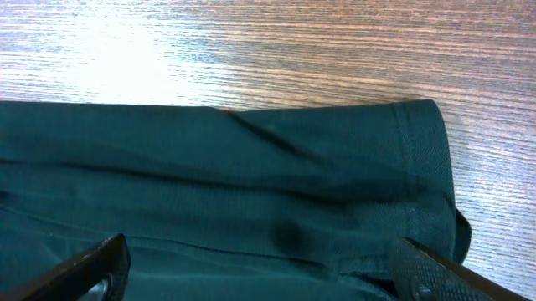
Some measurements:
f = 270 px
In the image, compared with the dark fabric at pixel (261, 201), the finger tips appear lower.
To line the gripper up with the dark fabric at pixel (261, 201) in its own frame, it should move 3 mm left and 26 mm down.
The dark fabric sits 165 mm from the camera.
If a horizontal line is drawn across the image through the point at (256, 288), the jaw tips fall above it.
